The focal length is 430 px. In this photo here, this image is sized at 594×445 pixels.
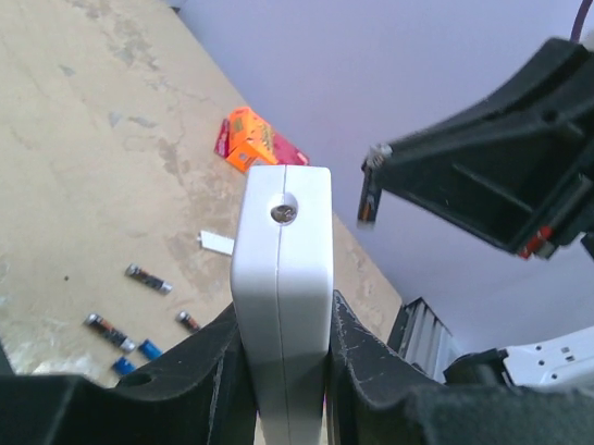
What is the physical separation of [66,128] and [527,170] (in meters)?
0.422

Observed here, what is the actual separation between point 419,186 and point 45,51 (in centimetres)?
47.2

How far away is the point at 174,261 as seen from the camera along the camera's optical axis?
17.04 inches

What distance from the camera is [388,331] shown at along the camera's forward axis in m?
0.666

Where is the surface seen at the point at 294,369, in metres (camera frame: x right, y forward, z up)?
(-0.001, 0.098, -0.034)

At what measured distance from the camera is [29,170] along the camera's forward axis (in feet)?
1.237

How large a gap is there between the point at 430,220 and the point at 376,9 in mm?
372

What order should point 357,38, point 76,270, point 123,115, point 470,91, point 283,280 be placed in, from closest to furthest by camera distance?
point 283,280
point 76,270
point 123,115
point 470,91
point 357,38

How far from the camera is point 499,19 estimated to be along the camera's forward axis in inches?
24.93

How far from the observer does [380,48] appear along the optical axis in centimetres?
71.4

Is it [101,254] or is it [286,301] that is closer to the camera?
[286,301]

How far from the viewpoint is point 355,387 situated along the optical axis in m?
0.068

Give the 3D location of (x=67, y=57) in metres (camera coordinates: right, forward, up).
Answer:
(-0.265, 0.502, 0.191)

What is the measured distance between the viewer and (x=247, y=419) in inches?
4.18

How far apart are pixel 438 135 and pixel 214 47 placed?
738 millimetres

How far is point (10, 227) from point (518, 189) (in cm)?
35.5

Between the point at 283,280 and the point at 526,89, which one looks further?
the point at 526,89

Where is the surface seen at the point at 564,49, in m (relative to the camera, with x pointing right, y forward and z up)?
(0.132, 0.203, 0.086)

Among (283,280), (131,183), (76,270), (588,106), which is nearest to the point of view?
(283,280)

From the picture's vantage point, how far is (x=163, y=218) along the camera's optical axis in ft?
1.505

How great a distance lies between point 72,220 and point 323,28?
1.811ft

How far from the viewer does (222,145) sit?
623mm
